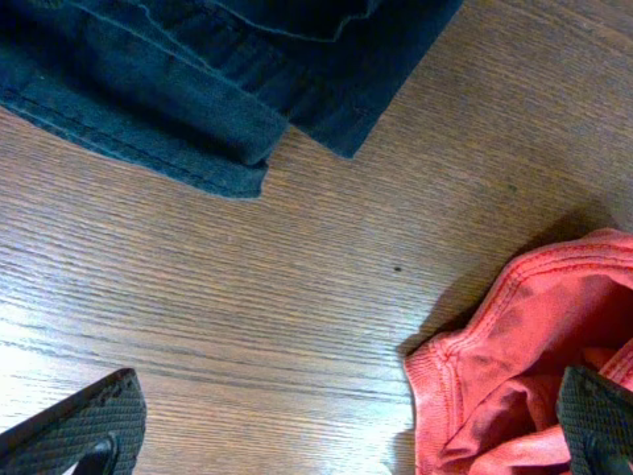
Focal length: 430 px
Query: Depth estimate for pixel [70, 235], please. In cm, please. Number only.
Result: 15.0
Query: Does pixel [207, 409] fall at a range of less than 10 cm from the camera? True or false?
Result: False.
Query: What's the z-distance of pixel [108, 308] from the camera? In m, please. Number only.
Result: 0.162
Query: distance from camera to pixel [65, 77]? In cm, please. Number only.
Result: 10.1
